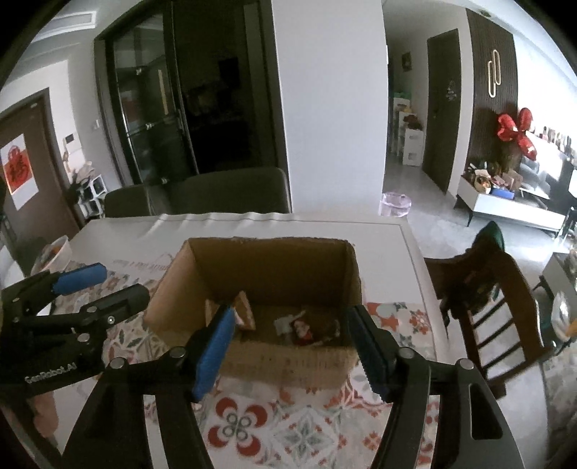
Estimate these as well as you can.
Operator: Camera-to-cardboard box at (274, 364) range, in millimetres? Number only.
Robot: 197
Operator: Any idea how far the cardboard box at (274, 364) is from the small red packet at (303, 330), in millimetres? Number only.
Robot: 116
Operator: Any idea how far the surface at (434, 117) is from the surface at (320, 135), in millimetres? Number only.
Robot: 2316
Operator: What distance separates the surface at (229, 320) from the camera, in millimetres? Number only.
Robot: 110
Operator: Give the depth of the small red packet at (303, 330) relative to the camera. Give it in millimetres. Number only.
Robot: 308
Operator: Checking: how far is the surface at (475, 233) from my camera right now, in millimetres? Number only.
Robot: 1565
